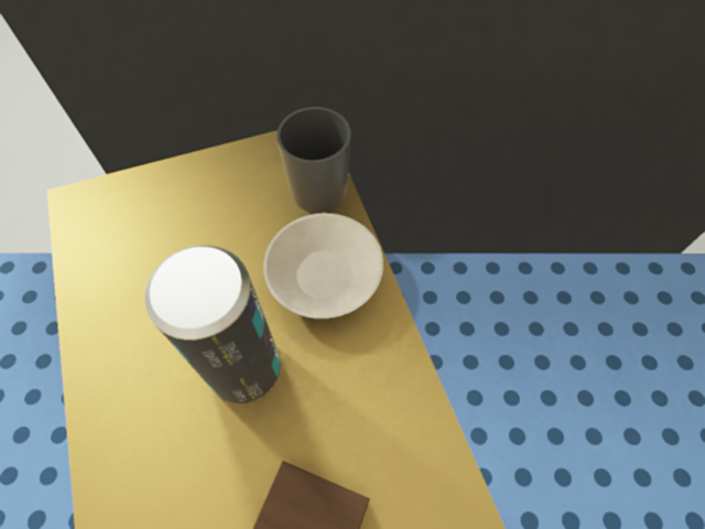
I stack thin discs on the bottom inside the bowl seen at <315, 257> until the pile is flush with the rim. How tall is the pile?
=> Around 18 millimetres
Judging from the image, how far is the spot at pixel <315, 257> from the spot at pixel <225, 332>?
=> Around 167 millimetres
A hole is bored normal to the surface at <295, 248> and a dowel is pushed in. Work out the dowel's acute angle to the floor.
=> Around 50 deg
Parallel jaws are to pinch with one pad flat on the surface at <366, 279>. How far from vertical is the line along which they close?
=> Around 41 deg
